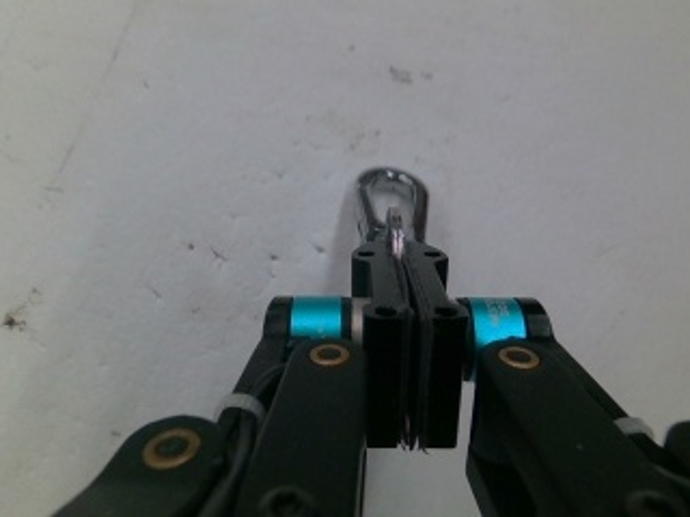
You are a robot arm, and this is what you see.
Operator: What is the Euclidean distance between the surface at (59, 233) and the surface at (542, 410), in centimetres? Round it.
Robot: ~14 cm
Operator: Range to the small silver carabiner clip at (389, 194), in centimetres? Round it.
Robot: ~16 cm
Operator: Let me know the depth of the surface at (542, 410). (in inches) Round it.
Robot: ~2 in
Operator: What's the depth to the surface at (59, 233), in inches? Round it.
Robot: ~6 in
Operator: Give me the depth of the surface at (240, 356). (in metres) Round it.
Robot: ~0.14 m
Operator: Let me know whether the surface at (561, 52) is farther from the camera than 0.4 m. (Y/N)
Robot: N
